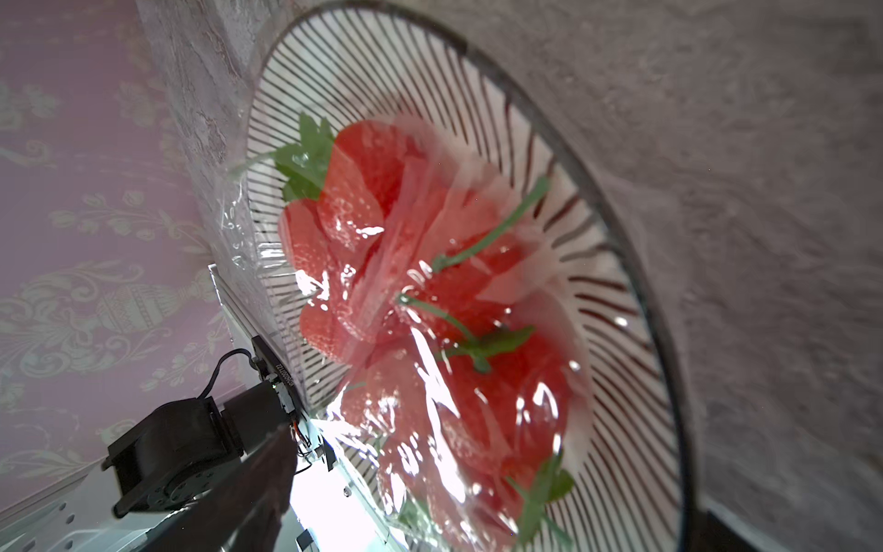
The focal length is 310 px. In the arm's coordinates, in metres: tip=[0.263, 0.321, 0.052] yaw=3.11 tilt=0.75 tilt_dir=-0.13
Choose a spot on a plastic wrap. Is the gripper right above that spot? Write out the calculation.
Plastic wrap: at (424, 265)
Going straight down, the gripper lands at: (515, 376)
Gap right in the image ≈ -0.015 m
Gap up in the image ≈ 0.050 m
Image right, in the arm's axes = (cos(yaw), sin(yaw)) = (cos(3.11), sin(3.11)) = (-1.000, 0.032)
Image up, in the arm's axes = (-sin(yaw), cos(yaw)) = (-0.032, -1.000)
Move = gap right · image right + gap up · image up = -0.015 · (-1.000, 0.032) + 0.050 · (-0.032, -1.000) = (0.013, -0.050) m
Target = tip + move = (0.263, 0.321) + (0.013, -0.050) = (0.276, 0.271) m
Length of the move = √(0.013² + (-0.050)²) = 0.052 m
Lined up (within 0.02 m)? 0.052 ≥ 0.02, so no
